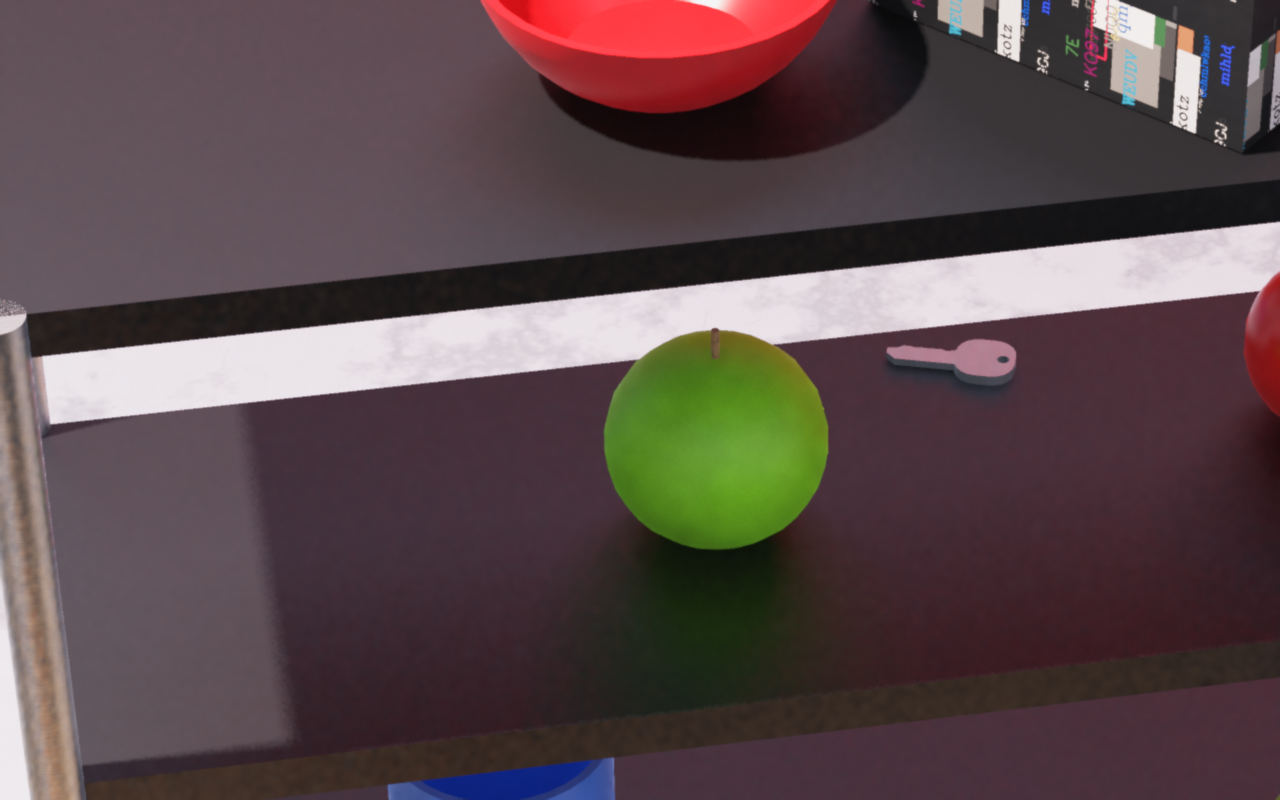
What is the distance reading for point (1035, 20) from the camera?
1302mm

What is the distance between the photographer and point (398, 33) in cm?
133.5

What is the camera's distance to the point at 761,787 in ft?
5.17

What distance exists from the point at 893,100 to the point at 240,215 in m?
0.19

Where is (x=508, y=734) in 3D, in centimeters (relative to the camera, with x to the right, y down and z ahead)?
(-3.9, 9.9, 134.4)

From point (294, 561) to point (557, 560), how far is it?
0.08 meters

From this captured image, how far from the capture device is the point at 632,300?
3.15 metres

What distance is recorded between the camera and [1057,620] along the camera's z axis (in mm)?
1380

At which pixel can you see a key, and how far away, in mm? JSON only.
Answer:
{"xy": [963, 360], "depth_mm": 1480}

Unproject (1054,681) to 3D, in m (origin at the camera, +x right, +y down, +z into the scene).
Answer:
(0.125, 0.085, 1.366)

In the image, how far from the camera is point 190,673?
53.86 inches

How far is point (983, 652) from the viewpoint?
1.37 meters

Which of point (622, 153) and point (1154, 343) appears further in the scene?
point (1154, 343)

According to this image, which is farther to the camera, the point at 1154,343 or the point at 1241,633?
the point at 1154,343

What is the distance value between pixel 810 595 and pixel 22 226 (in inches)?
11.07

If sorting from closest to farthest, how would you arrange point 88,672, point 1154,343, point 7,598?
point 7,598
point 88,672
point 1154,343

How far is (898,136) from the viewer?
50.67 inches

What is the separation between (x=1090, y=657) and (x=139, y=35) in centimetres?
33.9
